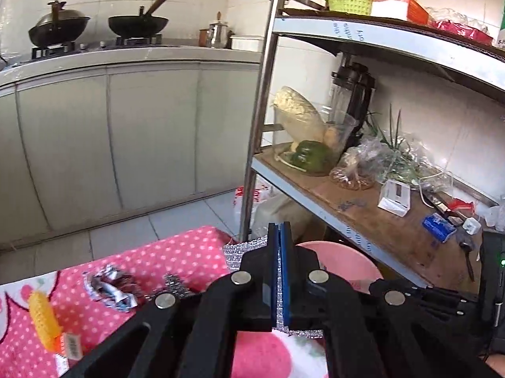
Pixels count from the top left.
Q: The green pepper — how wide is it in reality? Reply in plain English.
A: The real width of the green pepper is roughly 10.1 centimeters.
Q: Depth check: which is nearer the camera, the green pepper or the pink polka-dot cloth? Reply in plain English.
A: Checking the green pepper against the pink polka-dot cloth, the one with less depth is the pink polka-dot cloth.
